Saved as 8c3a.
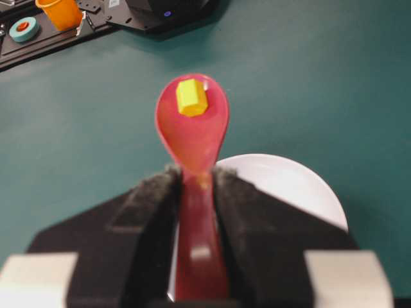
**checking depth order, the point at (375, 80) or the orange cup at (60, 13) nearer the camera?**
the point at (375, 80)

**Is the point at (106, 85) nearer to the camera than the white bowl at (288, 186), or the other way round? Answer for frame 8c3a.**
the white bowl at (288, 186)

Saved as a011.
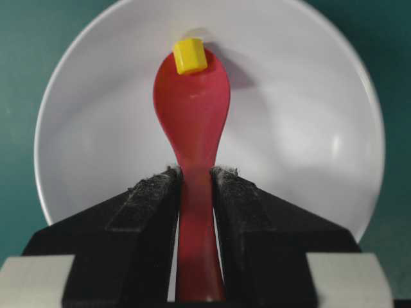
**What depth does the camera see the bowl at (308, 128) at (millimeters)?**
214 millimeters

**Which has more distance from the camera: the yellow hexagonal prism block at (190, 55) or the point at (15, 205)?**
the point at (15, 205)

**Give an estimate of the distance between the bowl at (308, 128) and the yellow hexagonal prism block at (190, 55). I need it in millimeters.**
71 millimeters

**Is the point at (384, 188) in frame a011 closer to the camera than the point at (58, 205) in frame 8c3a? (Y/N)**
Y

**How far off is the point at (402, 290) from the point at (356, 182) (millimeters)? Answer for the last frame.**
95 millimeters

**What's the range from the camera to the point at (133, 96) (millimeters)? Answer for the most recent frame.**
220 millimeters

